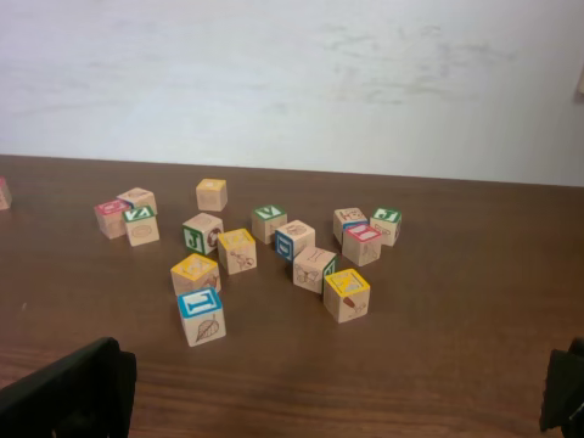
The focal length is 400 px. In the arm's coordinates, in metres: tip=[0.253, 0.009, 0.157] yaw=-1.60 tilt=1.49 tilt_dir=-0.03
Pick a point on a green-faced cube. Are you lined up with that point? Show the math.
Green-faced cube: pixel (387, 218)
Spot straight below the gripper: below the picture
Offset right in the picture ≈ 0.075 m
Offset up in the picture ≈ 0.317 m
Picture right, in the arm's axes = (cos(yaw), sin(yaw)) = (cos(-1.60), sin(-1.60)) = (-0.029, -1.000)
Picture up, in the arm's axes = (-sin(yaw), cos(yaw)) = (1.000, -0.029)
Move = offset right × picture right + offset up × picture up = 0.075 × (-0.029, -1.000) + 0.317 × (1.000, -0.029) = (0.315, -0.084) m
Goal = tip + move = (0.253, 0.009) + (0.315, -0.084) = (0.568, -0.075) m
Distance to move = √(0.315² + (-0.084)²) = 0.326 m
Lined up (within 0.02 m)? 0.326 ≥ 0.02, so no
